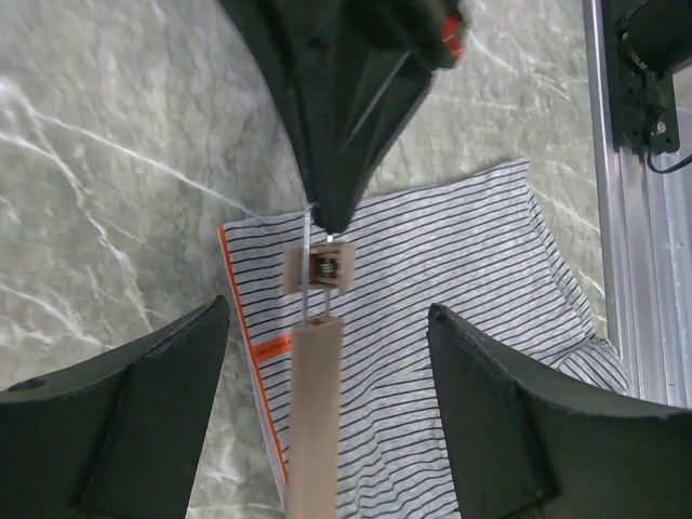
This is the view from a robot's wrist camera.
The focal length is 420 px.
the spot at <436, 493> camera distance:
272 mm
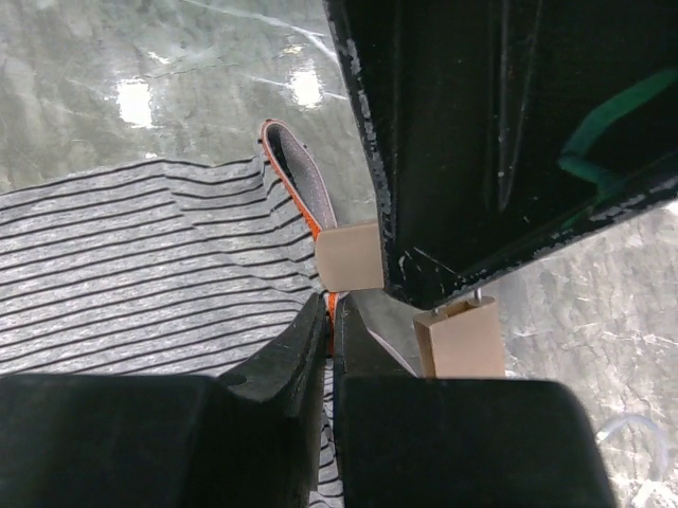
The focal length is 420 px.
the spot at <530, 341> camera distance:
214 mm
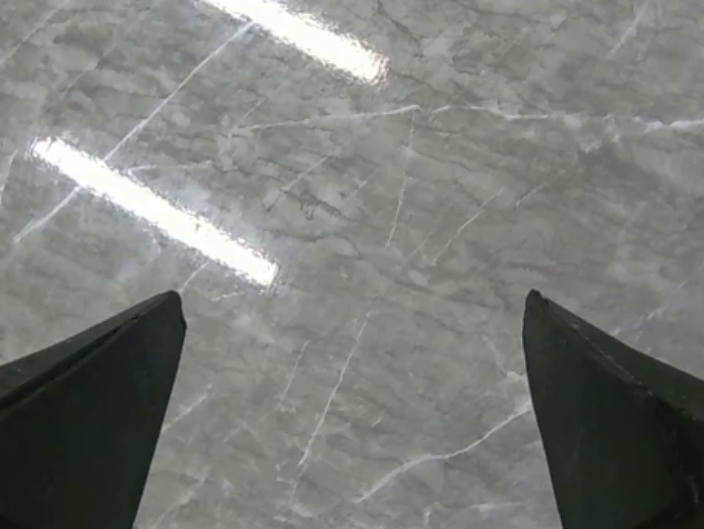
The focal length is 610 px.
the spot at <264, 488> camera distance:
319 mm
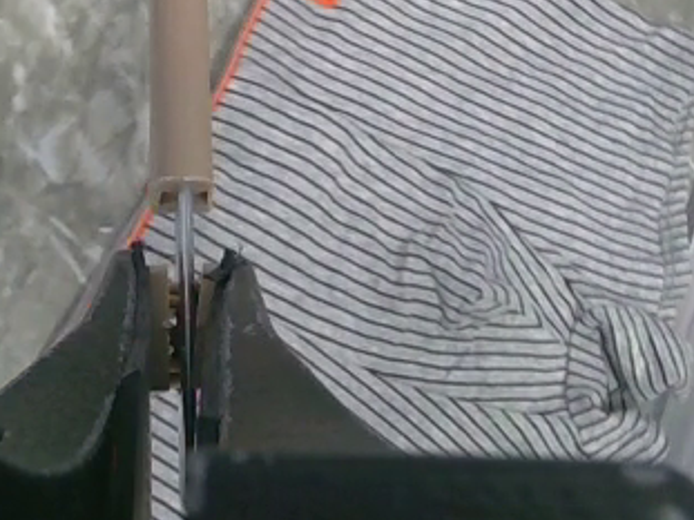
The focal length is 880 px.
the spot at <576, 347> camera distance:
423 mm
